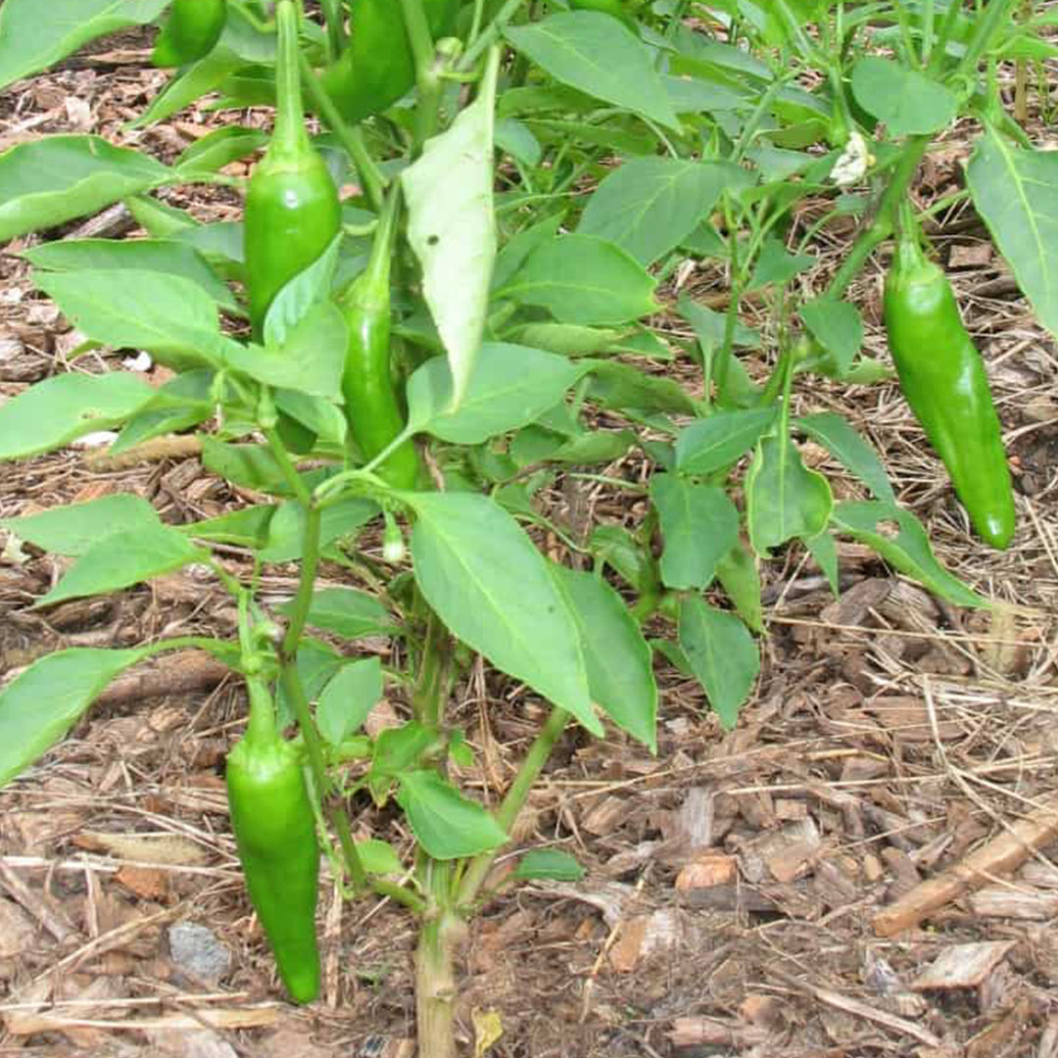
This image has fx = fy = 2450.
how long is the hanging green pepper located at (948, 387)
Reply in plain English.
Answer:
4.7 in end to end.
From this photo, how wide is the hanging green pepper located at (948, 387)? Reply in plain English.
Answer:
That'd be about 1.1 in.
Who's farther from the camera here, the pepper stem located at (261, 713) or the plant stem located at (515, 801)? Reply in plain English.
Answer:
The plant stem, it's more distant.
